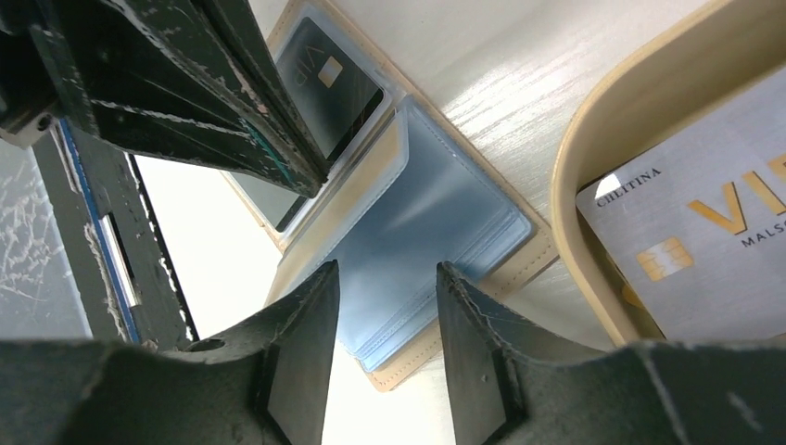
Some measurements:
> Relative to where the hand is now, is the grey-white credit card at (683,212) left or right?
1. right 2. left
1
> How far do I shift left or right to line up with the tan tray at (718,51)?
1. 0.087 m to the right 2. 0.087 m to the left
1
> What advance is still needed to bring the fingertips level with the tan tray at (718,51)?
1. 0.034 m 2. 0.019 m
2
